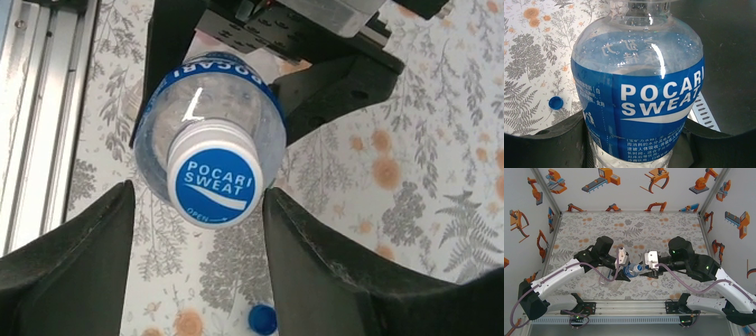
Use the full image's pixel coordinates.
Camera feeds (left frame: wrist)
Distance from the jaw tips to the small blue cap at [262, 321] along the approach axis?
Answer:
73 mm
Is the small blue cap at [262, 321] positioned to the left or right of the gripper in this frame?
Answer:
right
